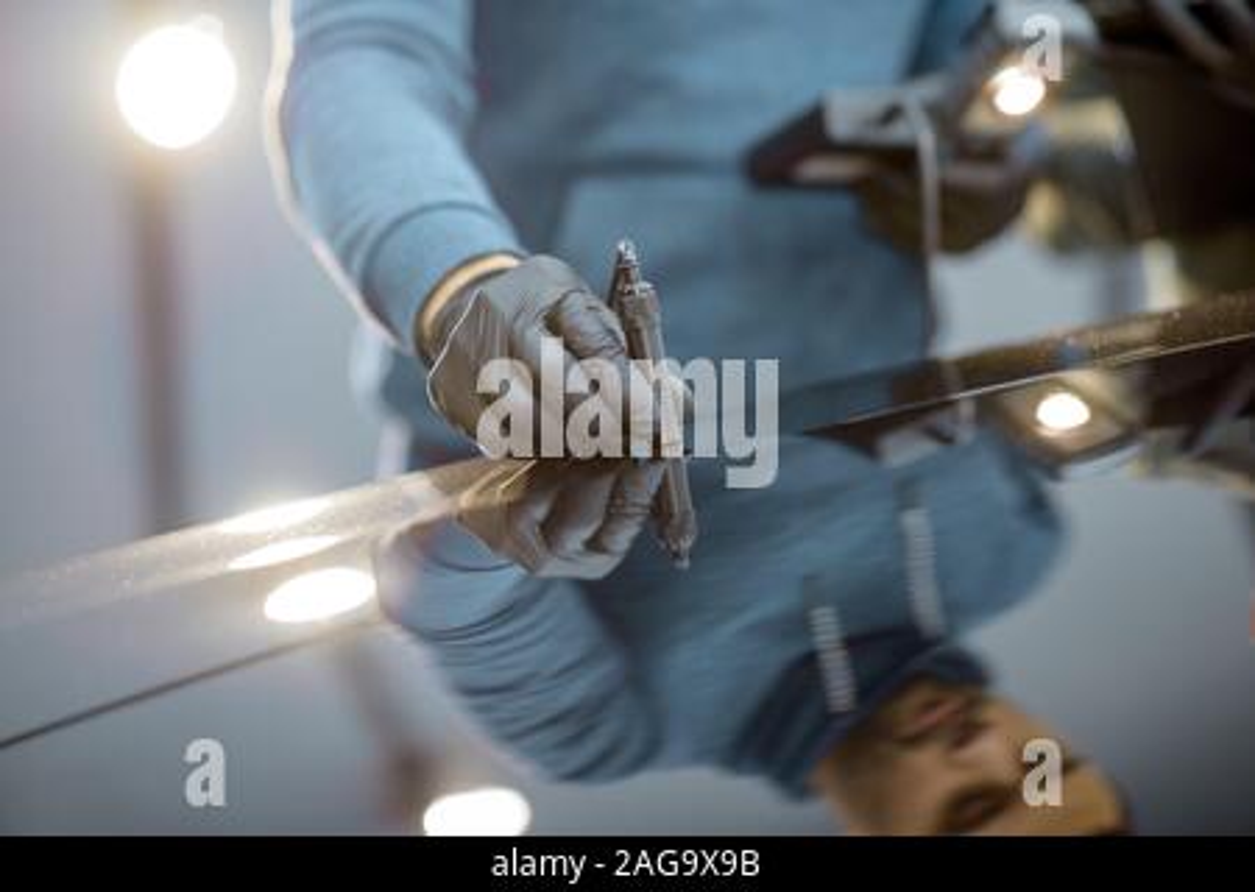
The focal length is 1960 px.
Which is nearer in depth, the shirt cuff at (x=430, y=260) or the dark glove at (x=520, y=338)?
Pretty sure it's the dark glove.
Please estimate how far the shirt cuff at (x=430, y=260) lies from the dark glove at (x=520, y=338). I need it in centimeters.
approx 18.4 centimeters
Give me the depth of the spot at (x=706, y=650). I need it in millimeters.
That's 824 millimeters.
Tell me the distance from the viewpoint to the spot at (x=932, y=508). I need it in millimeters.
Roughly 934 millimeters.
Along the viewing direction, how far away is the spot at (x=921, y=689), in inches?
About 31.0 inches from the camera.
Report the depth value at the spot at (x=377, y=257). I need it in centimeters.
119.7 centimeters, roughly.
